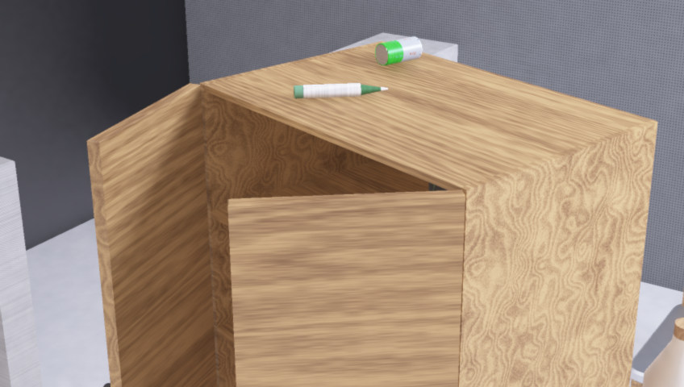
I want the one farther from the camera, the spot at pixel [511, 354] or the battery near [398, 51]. the battery near [398, 51]
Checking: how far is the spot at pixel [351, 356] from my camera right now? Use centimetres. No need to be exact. approximately 100 centimetres
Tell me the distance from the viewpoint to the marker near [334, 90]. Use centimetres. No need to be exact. approximately 119 centimetres
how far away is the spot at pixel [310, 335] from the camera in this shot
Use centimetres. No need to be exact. approximately 99 centimetres
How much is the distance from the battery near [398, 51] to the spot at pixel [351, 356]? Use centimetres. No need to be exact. approximately 43 centimetres
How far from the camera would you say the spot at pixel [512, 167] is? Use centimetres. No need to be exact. approximately 101 centimetres
